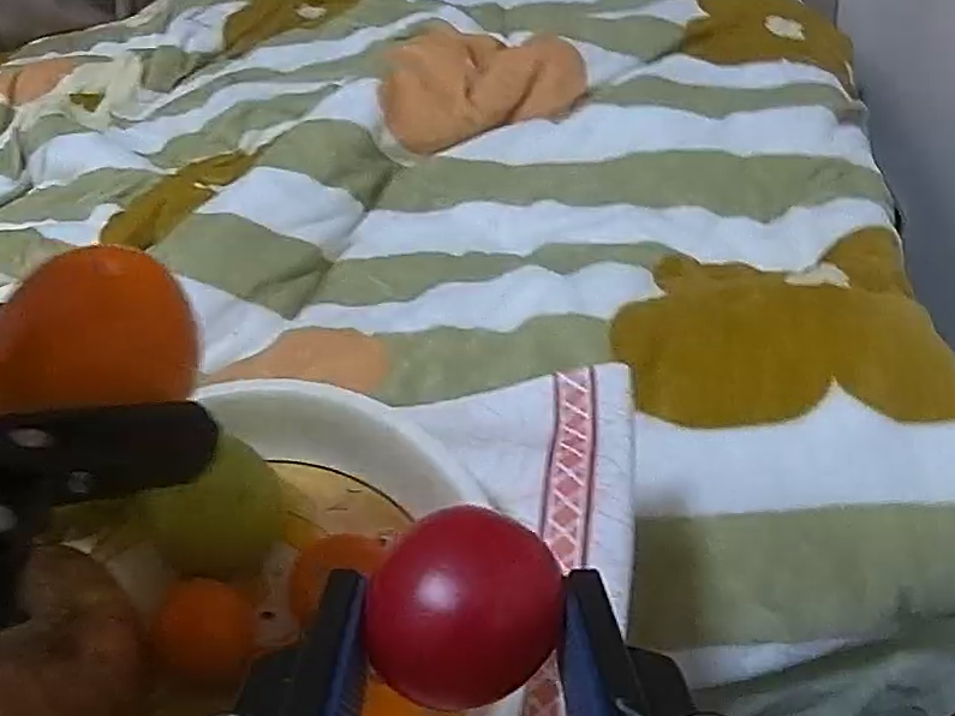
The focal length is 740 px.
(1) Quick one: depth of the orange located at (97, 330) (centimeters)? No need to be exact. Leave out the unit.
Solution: 14
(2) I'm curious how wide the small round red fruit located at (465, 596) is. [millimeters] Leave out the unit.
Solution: 29
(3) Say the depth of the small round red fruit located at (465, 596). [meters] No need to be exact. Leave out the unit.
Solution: 0.11
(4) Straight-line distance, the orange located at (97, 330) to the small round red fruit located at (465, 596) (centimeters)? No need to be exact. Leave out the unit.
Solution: 10
